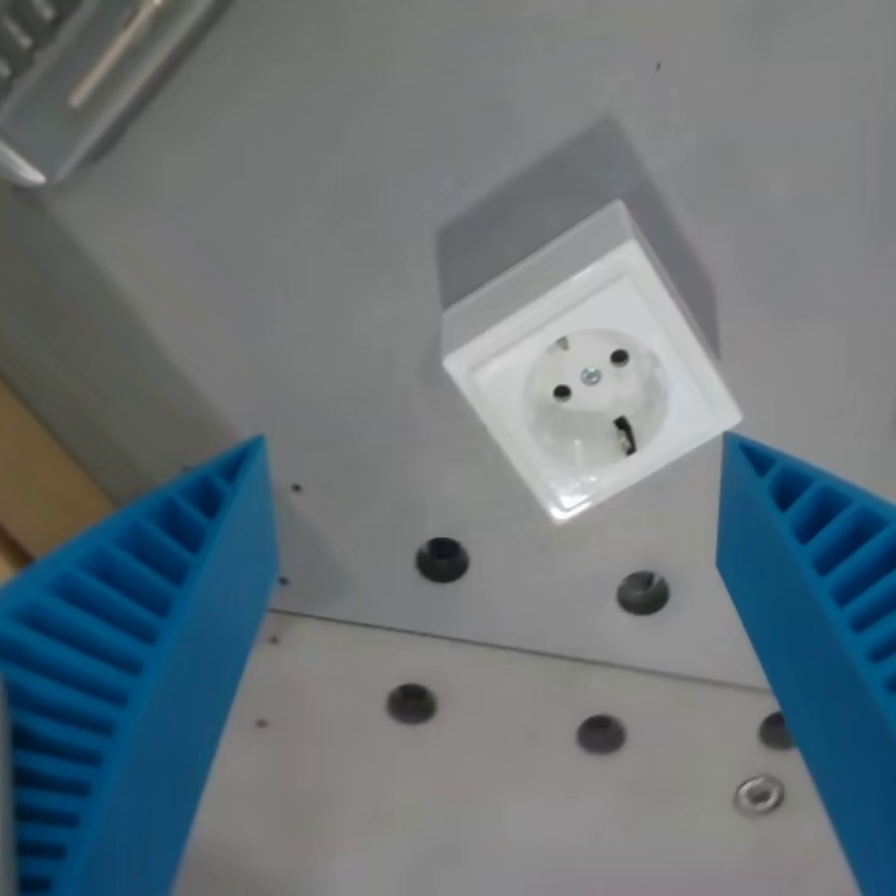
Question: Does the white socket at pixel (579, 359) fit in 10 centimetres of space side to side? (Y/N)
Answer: Y

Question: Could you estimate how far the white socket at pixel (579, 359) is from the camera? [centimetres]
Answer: The white socket at pixel (579, 359) sits about 31.7 centimetres away.

